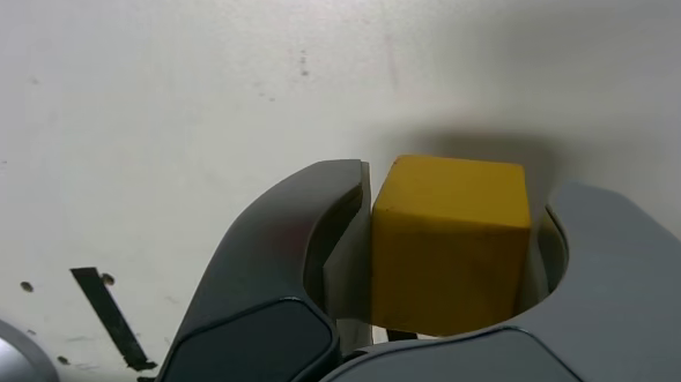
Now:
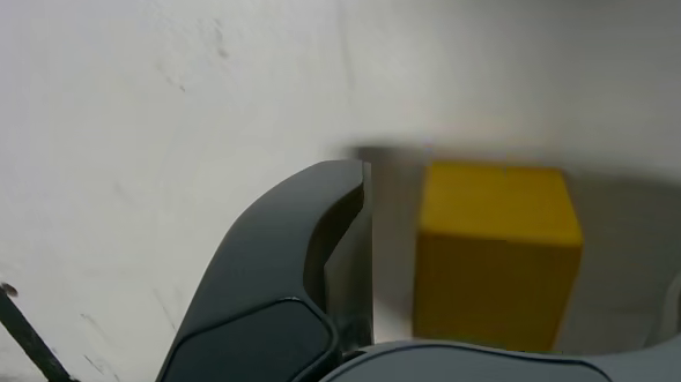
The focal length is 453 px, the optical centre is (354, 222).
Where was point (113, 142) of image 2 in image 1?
[215, 143]
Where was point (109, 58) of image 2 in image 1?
[220, 80]
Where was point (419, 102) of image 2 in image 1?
[443, 97]
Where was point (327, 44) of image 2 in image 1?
[379, 61]
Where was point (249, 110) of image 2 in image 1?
[321, 111]
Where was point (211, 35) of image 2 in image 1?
[297, 59]
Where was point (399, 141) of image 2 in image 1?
[430, 126]
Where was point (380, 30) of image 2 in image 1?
[416, 49]
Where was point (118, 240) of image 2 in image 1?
[208, 225]
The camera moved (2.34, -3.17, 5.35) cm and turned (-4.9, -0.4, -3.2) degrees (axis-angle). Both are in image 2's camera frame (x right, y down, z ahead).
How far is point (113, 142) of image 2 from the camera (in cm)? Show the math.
Match in image 1: (215, 143)
Lens distortion: small
Without the rotation = (215, 143) rotated by (4.9, 0.4, 3.2) degrees = (222, 95)
Shift in x = 222 - 113 = 109 px
Pixels from centre = 222 - 354 = -132 px
Depth = (focal length · move right - pixels from centre · move ahead) / shift = (453 · 2.34 - (-132) · 5.35) / 109 = (1060.02 - (-706.2)) / 109 = 1766.22 / 109 = 16.2 cm
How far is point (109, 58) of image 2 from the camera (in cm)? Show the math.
Match in image 1: (220, 80)
Lens distortion: small
Without the rotation = (220, 80) rotated by (4.9, 0.4, 3.2) degrees = (229, 29)
Shift in x = 229 - 109 = 120 px
Pixels from centre = 229 - 354 = -125 px
Depth = (focal length · move right - pixels from centre · move ahead) / shift = (453 · 2.34 - (-125) · 5.35) / 120 = (1060.02 - (-668.75)) / 120 = 1728.77 / 120 = 14.4 cm
